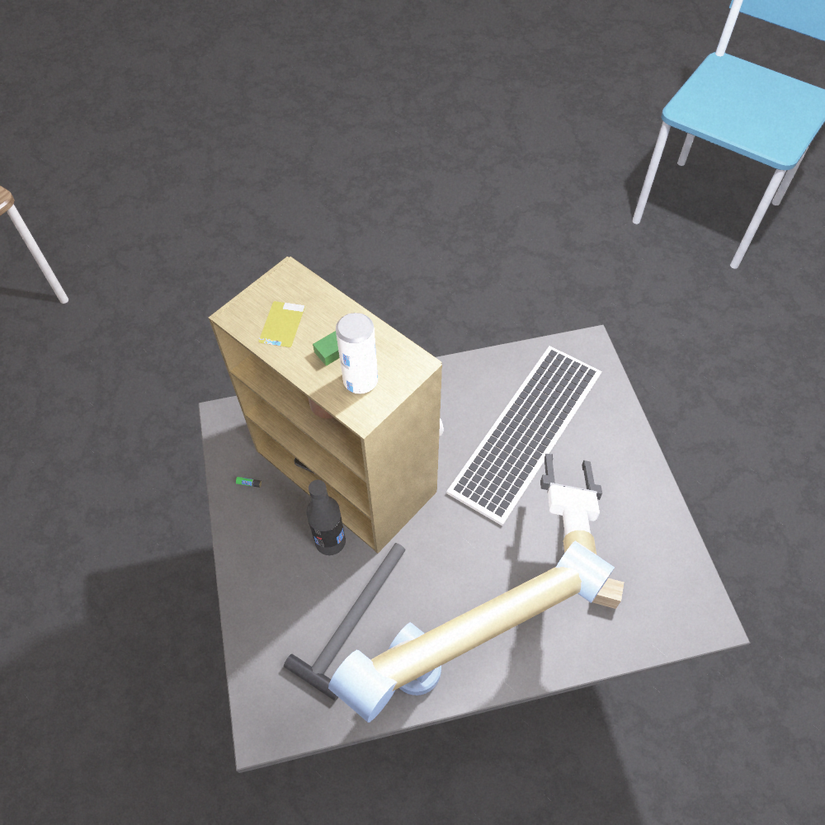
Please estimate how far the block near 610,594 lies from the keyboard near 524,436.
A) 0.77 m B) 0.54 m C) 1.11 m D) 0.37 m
D
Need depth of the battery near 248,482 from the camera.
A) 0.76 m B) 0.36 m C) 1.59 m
C
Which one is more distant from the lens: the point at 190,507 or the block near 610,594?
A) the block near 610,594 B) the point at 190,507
B
